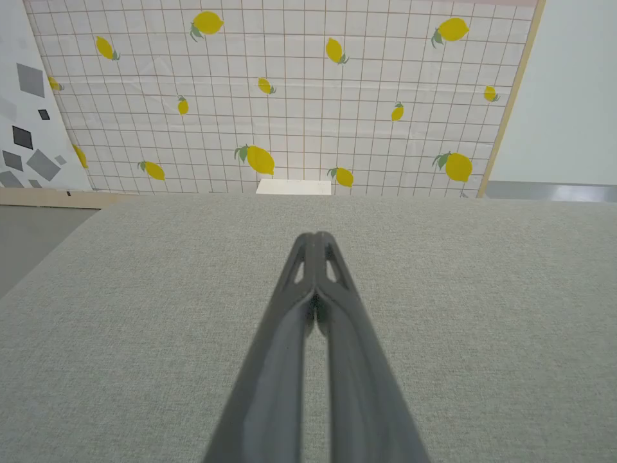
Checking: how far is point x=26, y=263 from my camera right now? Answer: 885 millimetres
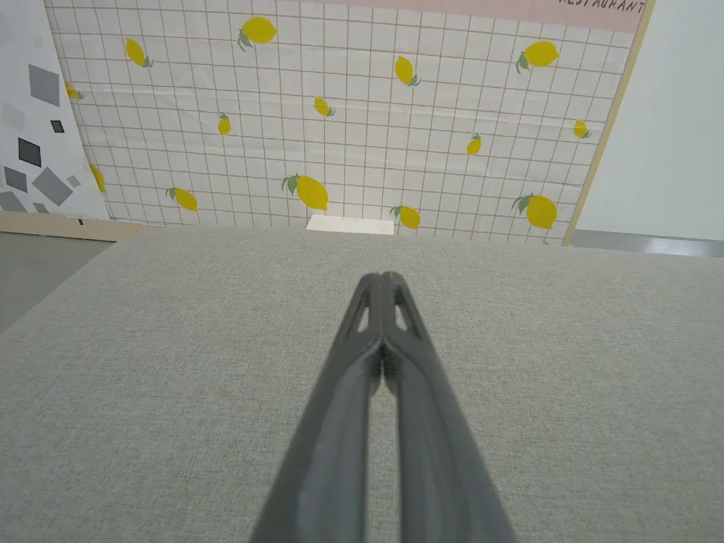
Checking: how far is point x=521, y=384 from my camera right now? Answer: 262 millimetres
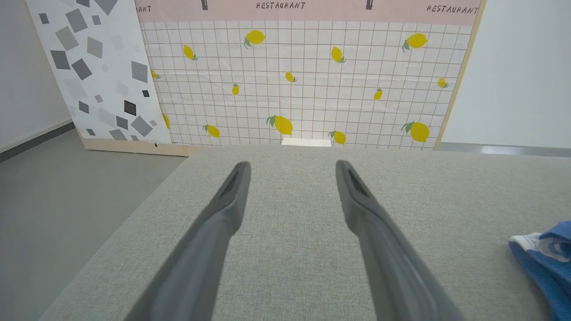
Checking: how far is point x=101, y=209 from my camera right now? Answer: 863 millimetres
